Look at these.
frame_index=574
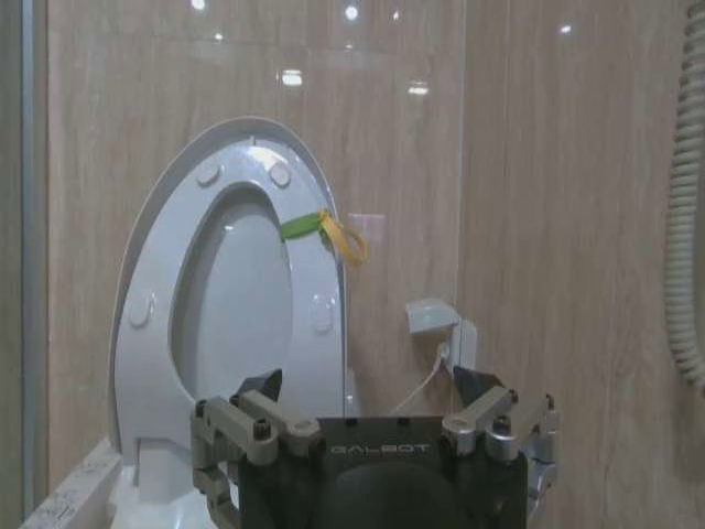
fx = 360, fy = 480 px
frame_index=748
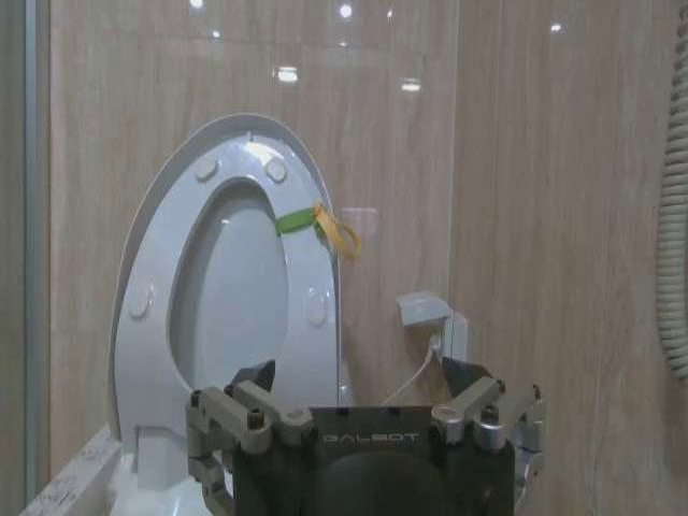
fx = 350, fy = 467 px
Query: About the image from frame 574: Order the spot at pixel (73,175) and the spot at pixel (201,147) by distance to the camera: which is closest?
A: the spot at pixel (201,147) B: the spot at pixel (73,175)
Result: A
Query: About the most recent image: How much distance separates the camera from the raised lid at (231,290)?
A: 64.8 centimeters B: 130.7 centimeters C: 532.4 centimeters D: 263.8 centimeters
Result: A
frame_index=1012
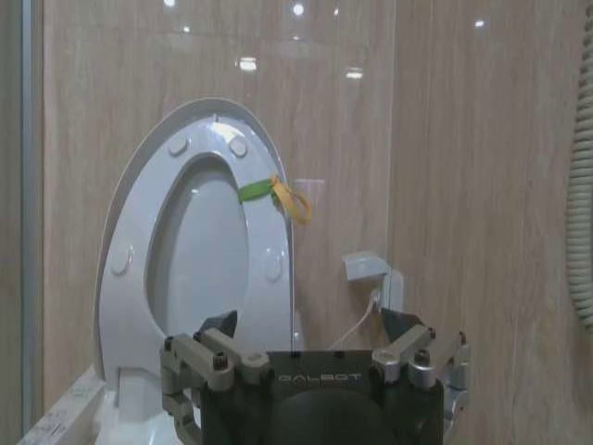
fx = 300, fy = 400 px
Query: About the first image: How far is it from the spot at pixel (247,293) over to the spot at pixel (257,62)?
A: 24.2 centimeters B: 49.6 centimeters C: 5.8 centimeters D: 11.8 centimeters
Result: B
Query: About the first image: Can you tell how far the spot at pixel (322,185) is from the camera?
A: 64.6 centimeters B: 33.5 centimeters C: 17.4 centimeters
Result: A
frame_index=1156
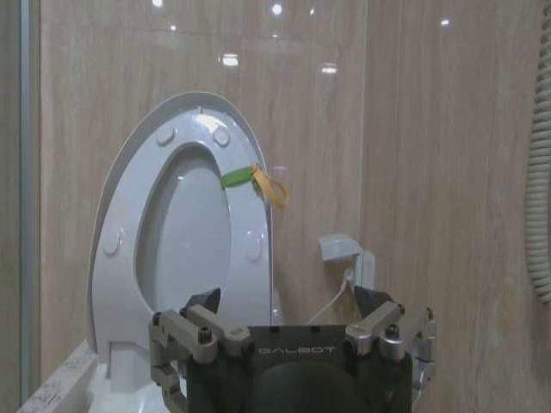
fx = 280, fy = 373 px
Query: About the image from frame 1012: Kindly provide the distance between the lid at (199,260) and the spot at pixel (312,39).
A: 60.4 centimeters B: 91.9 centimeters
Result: A
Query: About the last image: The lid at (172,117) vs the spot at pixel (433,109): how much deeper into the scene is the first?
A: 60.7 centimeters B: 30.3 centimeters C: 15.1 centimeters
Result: C
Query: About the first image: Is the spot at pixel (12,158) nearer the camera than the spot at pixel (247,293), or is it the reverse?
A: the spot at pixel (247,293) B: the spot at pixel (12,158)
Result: A
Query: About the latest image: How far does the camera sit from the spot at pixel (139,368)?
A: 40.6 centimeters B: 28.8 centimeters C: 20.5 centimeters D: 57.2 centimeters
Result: D
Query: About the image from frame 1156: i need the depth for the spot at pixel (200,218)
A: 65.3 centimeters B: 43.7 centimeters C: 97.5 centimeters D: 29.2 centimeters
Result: A
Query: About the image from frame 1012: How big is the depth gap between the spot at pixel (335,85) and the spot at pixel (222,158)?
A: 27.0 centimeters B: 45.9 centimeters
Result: A
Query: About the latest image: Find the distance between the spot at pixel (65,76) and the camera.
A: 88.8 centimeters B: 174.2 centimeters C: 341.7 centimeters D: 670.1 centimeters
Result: A
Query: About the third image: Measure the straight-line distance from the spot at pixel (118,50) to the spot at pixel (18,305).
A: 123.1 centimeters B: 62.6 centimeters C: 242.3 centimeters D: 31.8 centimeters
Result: B
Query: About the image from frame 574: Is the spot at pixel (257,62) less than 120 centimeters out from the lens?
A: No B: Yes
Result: B
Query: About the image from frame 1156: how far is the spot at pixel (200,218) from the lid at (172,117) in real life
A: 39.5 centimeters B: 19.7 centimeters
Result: B
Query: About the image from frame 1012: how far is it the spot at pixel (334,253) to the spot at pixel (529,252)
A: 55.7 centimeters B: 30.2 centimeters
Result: A
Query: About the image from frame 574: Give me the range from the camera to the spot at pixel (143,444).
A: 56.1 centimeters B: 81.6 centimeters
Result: A
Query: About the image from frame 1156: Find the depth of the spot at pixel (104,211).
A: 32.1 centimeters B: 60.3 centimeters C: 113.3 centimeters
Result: B
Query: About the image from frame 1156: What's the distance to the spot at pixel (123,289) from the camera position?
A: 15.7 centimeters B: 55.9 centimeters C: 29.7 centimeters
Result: B
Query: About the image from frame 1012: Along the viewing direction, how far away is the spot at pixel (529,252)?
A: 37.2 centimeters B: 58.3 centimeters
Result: A
